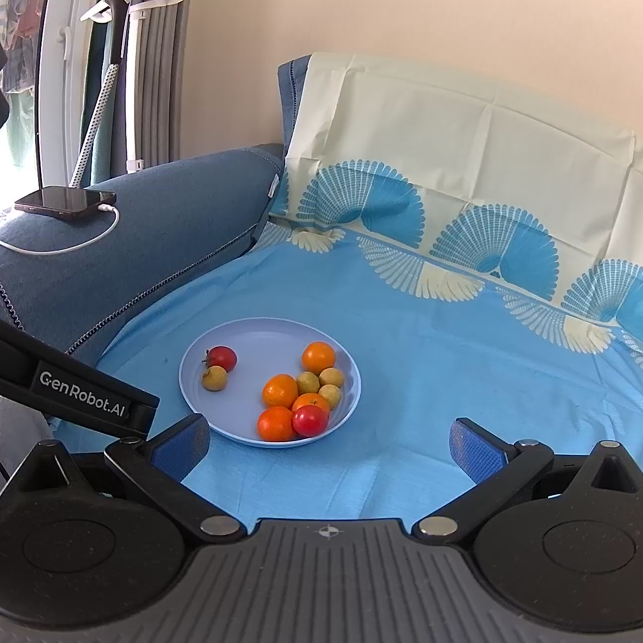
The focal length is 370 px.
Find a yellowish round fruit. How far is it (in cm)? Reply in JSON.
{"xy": [332, 376], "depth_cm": 40.6}
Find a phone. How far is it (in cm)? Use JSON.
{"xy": [57, 202], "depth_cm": 34.7}
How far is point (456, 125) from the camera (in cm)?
60.3
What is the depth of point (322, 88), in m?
0.654
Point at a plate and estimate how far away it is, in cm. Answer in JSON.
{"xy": [269, 346], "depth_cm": 44.8}
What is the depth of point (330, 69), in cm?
63.5
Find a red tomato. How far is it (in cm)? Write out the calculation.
Position in the image: (310, 420)
Edge pixels: (292, 420), (327, 420)
Size in pixels = 327 - 292 = 35 px
True size ≈ 3.1 cm
Depth = focal length × true size / size in pixels = 370 × 3.1 / 35 = 32.8 cm
